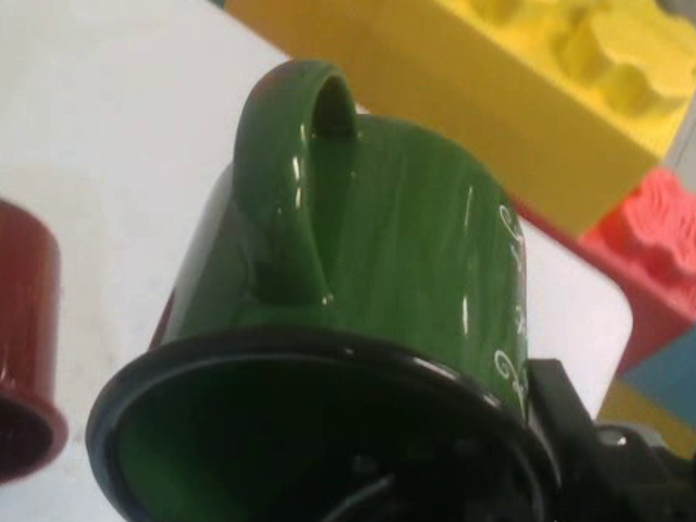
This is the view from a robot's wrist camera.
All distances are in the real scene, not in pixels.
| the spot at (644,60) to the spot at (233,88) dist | 17.7 inches |
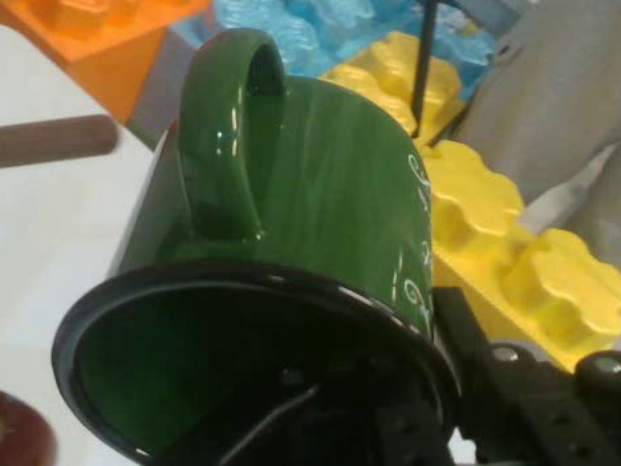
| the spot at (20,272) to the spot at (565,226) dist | 28.8 inches |
